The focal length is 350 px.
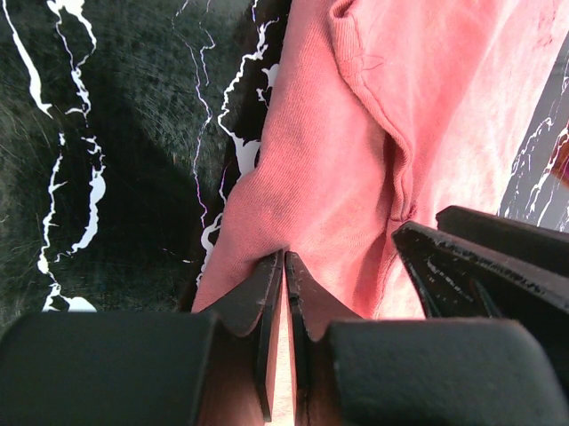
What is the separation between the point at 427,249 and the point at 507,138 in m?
0.146

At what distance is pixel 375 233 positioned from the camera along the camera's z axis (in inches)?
6.52

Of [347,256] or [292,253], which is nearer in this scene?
[292,253]

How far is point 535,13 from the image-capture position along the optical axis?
20.2cm

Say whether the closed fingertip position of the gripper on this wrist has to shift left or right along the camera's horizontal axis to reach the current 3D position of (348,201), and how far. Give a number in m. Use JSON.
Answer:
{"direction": "right", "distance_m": 0.028}

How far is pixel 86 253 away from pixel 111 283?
0.014 meters

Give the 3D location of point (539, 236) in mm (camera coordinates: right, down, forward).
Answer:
(103, 8, 140)

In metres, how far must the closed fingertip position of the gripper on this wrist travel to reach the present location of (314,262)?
0.015

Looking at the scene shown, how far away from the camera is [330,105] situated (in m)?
0.118

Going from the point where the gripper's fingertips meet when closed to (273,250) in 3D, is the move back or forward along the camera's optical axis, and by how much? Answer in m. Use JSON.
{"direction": "back", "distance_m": 0.018}

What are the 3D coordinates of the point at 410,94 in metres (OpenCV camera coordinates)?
(0.052, -0.051, 0.145)

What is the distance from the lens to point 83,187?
0.101 metres

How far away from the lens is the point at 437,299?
135 millimetres

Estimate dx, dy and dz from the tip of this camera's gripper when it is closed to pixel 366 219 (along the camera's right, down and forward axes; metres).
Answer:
(0.039, -0.018, 0.008)

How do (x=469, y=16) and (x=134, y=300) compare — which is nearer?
(x=134, y=300)

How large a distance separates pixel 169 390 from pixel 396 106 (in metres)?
0.129

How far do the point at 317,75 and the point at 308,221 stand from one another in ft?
0.169

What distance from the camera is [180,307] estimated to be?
13.4cm

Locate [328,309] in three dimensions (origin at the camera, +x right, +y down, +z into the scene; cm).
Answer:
(1.0, 2.3, 8.5)

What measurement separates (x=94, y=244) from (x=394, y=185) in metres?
0.119

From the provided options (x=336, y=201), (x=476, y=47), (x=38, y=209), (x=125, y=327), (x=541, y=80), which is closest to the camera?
(x=125, y=327)

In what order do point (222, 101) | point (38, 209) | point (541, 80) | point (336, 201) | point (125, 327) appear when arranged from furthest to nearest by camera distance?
1. point (541, 80)
2. point (336, 201)
3. point (222, 101)
4. point (38, 209)
5. point (125, 327)

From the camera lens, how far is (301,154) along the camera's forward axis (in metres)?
0.120

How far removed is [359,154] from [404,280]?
0.113 m

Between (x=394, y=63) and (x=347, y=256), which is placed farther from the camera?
(x=347, y=256)

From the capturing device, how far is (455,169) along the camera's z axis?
204 mm

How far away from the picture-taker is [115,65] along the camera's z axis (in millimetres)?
96
